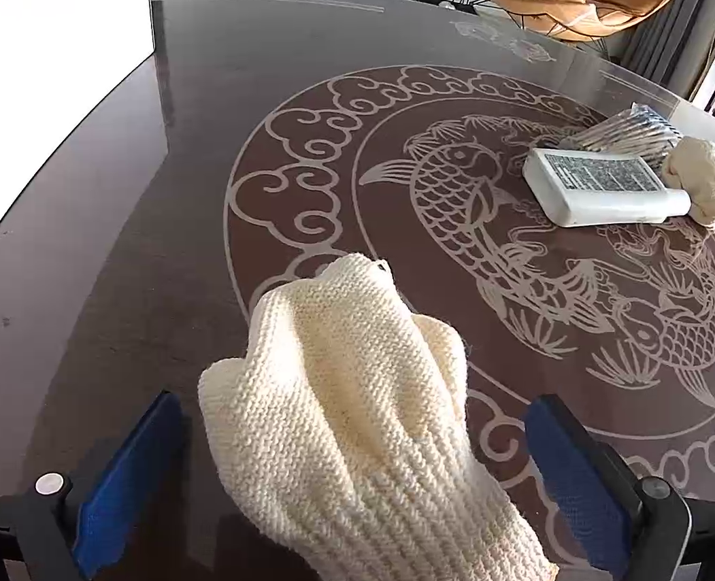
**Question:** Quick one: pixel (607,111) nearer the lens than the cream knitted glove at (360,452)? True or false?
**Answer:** false

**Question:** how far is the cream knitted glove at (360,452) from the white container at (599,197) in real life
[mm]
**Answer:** 171 millimetres

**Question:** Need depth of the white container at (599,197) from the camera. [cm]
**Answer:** 17.8 centimetres

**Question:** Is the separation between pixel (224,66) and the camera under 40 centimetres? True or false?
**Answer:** true

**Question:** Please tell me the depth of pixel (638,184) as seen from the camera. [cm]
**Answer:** 18.8 centimetres

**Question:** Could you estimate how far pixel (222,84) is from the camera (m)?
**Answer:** 0.227 metres

